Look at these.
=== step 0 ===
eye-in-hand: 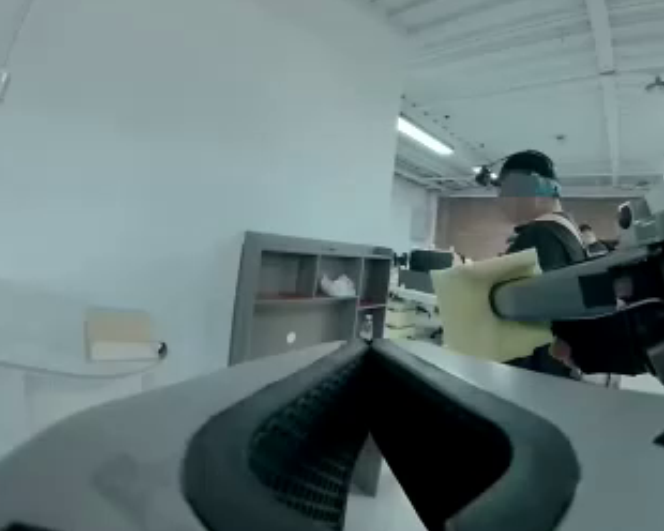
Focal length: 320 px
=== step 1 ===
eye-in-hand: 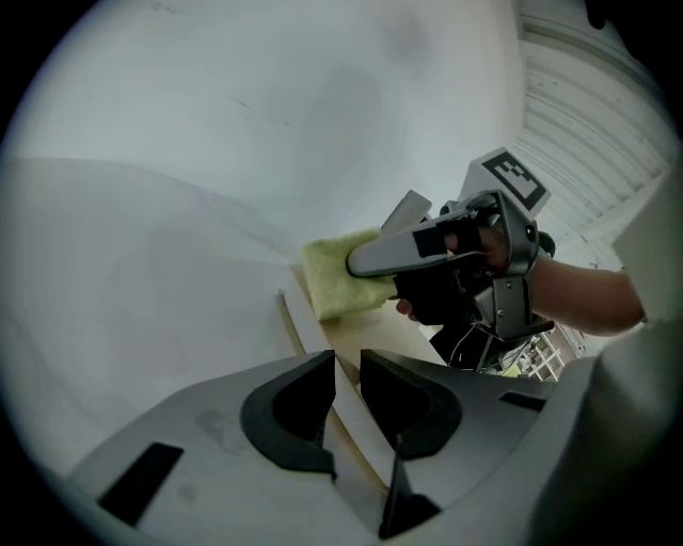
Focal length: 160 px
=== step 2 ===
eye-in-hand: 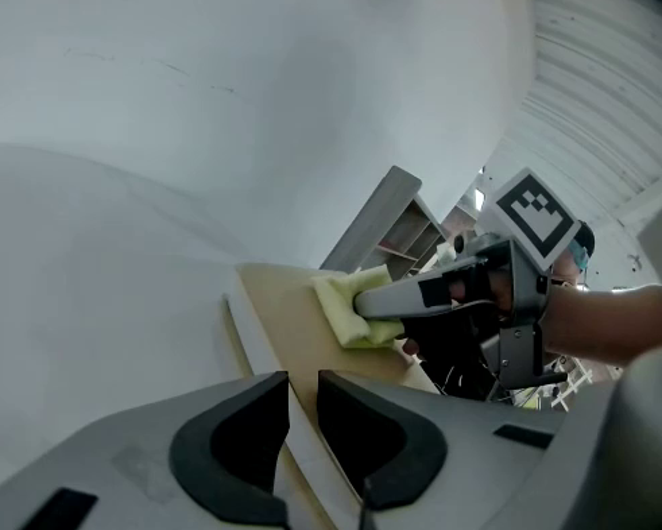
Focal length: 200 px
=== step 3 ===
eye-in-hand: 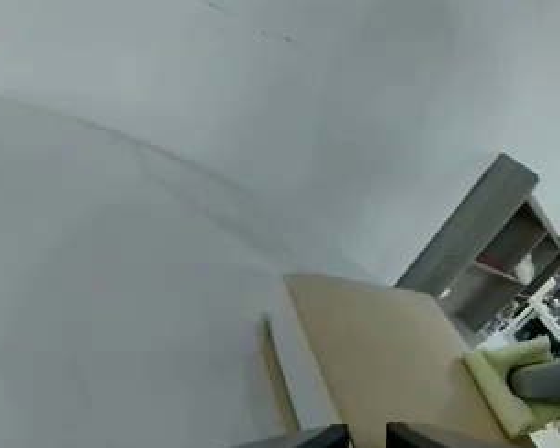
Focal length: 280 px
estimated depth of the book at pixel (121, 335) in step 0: 0.7 metres.
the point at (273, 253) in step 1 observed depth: 0.2 metres.
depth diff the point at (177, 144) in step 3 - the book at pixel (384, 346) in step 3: 0.3 metres.
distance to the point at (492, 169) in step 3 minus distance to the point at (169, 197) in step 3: 0.3 metres.
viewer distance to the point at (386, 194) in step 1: 0.6 metres.
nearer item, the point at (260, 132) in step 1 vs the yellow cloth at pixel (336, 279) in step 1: The yellow cloth at pixel (336, 279) in step 1.
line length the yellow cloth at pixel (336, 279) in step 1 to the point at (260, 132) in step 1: 0.4 metres.
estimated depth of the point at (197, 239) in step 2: 0.2 metres.
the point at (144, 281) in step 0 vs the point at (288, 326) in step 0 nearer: The point at (144, 281) in step 0.
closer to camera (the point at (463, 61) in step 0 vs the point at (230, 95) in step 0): The point at (230, 95) in step 0.
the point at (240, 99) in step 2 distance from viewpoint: 0.3 metres.
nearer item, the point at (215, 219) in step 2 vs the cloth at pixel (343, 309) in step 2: The cloth at pixel (343, 309) in step 2.
